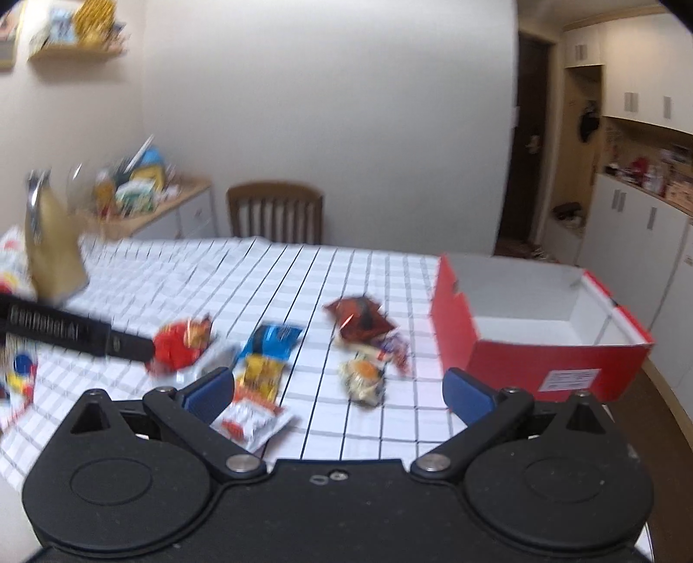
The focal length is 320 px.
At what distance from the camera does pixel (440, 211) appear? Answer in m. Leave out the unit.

1.292

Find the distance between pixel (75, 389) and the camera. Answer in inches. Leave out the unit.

12.5

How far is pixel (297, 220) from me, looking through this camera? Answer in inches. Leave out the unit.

50.7

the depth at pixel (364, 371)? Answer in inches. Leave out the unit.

13.9

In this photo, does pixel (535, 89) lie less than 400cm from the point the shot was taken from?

yes

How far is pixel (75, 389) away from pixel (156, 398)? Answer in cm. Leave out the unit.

40.6

